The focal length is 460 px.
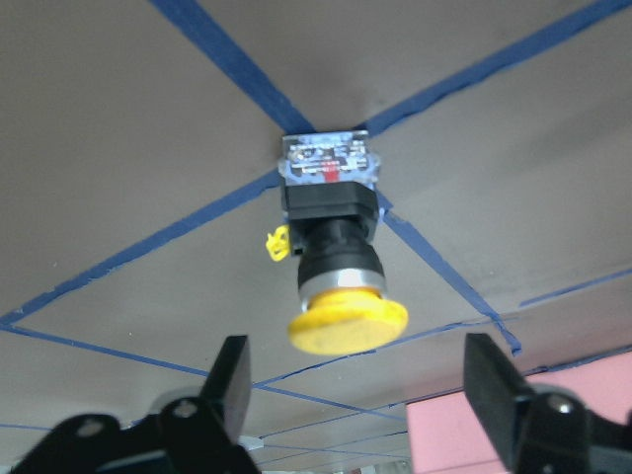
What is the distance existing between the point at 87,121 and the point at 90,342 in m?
0.217

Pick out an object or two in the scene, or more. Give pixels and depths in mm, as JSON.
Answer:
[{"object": "button", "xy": [341, 248], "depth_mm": 142}]

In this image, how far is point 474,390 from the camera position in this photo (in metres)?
0.138

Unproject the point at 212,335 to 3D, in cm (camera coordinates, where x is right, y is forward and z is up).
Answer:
(-8.1, 33.8, -7.3)

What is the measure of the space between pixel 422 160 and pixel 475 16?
6.6 cm

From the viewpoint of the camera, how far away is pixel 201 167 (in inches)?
7.22

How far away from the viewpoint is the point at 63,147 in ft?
0.546

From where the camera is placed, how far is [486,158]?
0.197 meters

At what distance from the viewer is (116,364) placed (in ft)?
1.202

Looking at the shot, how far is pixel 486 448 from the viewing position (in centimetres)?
54.4

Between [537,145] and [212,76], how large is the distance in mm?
134

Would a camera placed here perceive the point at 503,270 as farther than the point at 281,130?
Yes

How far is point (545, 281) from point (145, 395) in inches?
14.76

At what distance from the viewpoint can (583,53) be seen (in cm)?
15.5

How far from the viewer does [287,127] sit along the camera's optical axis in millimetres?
170

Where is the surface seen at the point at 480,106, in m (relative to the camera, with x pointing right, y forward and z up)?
(0.058, 0.171, 0.048)

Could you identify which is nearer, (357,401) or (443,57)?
(443,57)
